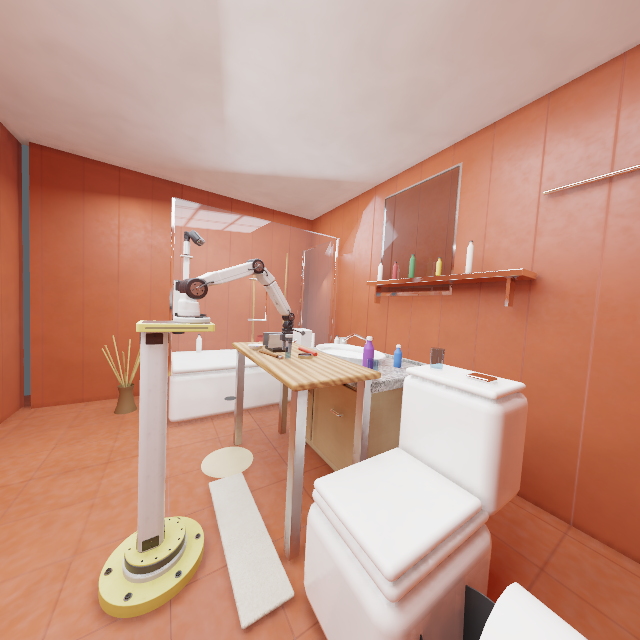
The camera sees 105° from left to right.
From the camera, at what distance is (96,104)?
67.25 inches

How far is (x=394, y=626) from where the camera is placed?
1.943ft

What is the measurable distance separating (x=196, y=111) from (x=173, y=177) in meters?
1.208

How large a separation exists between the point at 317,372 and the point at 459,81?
1830mm

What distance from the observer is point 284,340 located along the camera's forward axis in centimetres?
138.9

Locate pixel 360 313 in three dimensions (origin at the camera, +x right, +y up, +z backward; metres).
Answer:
(0.465, 0.075, -2.785)

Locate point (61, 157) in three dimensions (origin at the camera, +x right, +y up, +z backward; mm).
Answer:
(-2438, 1532, -2286)

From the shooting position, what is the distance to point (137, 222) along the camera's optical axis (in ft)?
8.602

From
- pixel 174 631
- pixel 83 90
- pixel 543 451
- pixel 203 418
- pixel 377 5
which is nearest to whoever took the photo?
pixel 174 631

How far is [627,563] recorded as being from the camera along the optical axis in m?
1.130

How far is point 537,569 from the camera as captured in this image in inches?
42.54

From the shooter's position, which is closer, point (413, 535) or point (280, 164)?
point (413, 535)

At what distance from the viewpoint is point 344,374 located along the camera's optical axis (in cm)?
115.1

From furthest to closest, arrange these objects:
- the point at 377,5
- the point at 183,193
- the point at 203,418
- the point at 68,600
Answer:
the point at 183,193 > the point at 203,418 > the point at 377,5 > the point at 68,600

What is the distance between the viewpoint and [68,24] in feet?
3.969

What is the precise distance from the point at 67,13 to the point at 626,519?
361.9 centimetres

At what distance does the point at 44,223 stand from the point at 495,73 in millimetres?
3682

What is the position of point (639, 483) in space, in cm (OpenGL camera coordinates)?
(149.6, -76.6, -113.5)

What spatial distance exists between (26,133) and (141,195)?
83.2 centimetres

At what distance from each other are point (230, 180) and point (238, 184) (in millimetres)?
101

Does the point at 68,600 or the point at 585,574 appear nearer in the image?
the point at 68,600

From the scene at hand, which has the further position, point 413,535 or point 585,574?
point 585,574

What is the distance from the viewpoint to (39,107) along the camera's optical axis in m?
1.765
